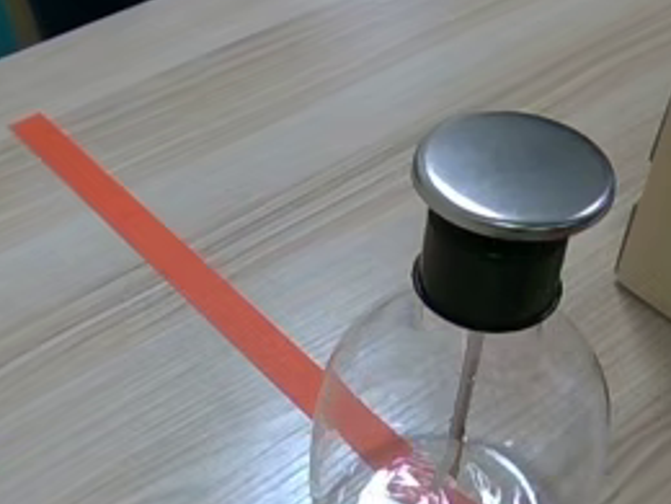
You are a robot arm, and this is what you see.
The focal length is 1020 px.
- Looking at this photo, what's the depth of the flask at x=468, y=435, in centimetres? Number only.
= 28.3
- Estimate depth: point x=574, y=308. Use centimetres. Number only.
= 43.7
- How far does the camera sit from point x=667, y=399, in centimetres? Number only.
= 40.1
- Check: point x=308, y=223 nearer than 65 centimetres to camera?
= yes
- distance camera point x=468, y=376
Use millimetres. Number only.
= 278
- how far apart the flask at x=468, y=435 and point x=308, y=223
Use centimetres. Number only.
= 21.0
